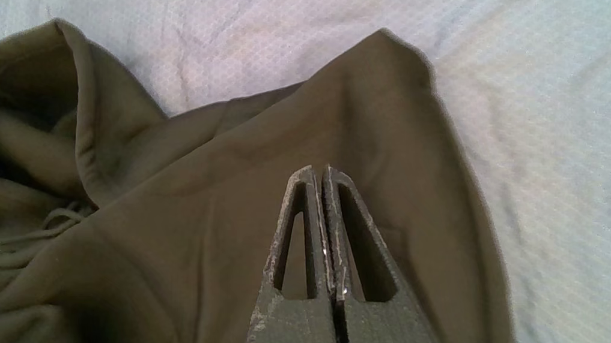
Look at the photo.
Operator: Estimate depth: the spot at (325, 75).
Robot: about 264 millimeters
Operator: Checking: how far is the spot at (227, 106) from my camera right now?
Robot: about 314 millimeters
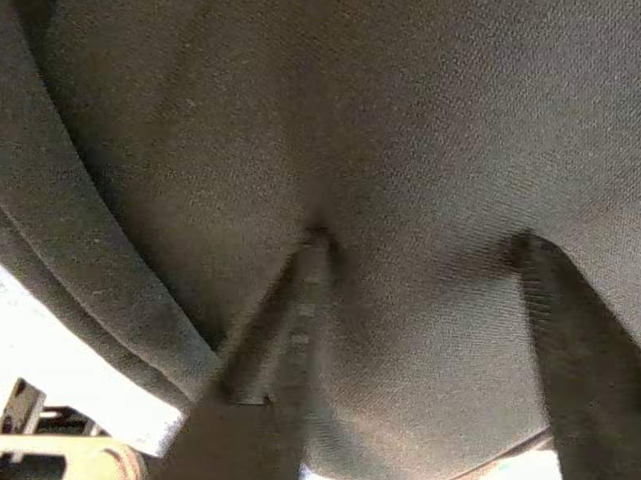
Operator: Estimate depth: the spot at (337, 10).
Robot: about 105 millimeters
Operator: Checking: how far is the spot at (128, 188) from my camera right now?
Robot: about 140 millimeters
